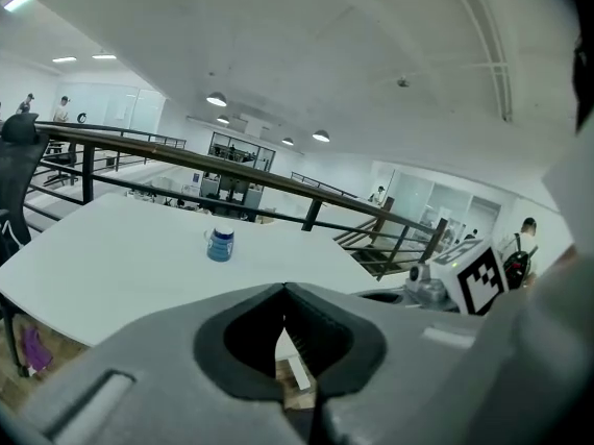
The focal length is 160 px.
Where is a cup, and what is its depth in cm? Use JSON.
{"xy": [220, 244], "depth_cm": 43.9}
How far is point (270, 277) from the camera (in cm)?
47.2
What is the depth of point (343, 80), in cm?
301.7
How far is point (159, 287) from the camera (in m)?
0.282
